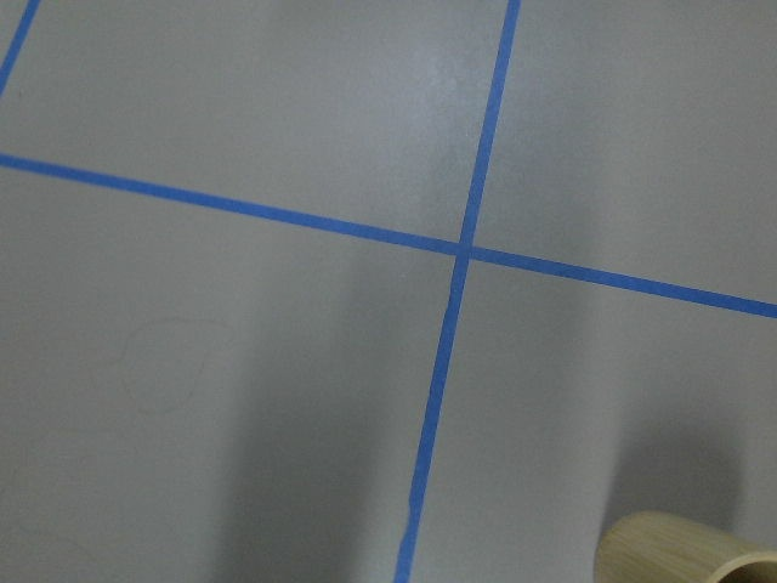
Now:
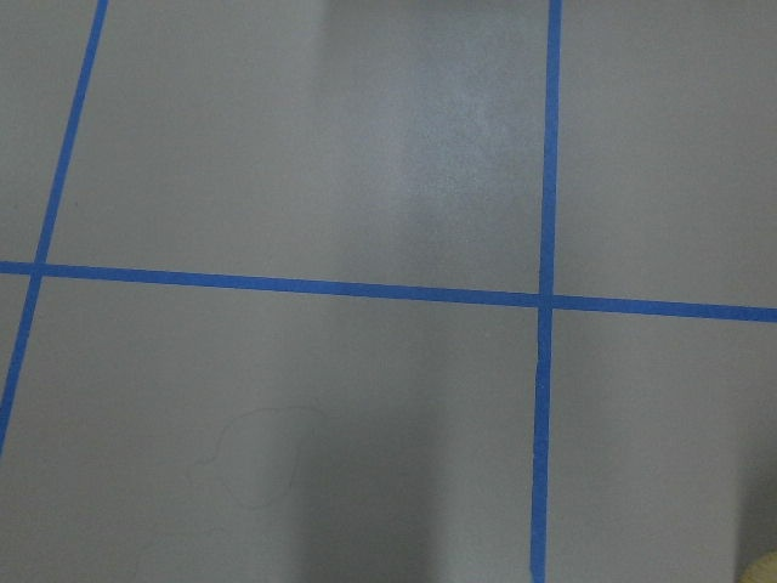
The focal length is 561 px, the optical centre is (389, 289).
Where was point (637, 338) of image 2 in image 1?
[546, 297]
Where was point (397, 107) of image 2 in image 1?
[352, 45]
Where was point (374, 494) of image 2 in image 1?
[270, 413]
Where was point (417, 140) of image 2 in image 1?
[365, 79]
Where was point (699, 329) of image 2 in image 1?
[605, 296]
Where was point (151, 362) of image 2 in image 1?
[69, 260]
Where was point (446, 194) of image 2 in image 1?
[385, 136]
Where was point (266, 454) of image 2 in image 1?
[170, 363]
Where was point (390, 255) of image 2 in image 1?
[321, 187]
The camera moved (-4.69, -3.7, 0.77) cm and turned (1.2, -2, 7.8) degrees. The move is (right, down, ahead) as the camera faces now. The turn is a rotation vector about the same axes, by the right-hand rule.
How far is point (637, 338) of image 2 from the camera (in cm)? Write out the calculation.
Same point in image 1: (546, 297)
Lens distortion: small
With the camera's turn undone = (546, 297) rotated by (-1.2, 2, -7.8) degrees = (568, 286)
Shift in x = 568 − 637 = -69 px
Pixels from centre = 568 − 389 = 179 px
Depth = (focal length × move right − pixels from centre × move ahead) ÷ shift = (561 × (-4.69) − 179 × 0.77) ÷ (-69) = (-2631.09 − 137.83) ÷ (-69) = -2768.92 ÷ (-69) = 40.1 cm
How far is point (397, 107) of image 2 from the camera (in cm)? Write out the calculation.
Same point in image 1: (352, 45)
Lens distortion: small
With the camera's turn undone = (352, 45) rotated by (-1.2, 2, -7.8) degrees = (340, 65)
Shift in x = 340 − 397 = -57 px
Pixels from centre = 340 − 389 = -49 px
Depth = (focal length × move right − pixels from centre × move ahead) ÷ shift = (561 × (-4.69) − (-49) × 0.77) ÷ (-57) = (-2631.09 − (-37.73)) ÷ (-57) = -2593.36 ÷ (-57) = 45.5 cm
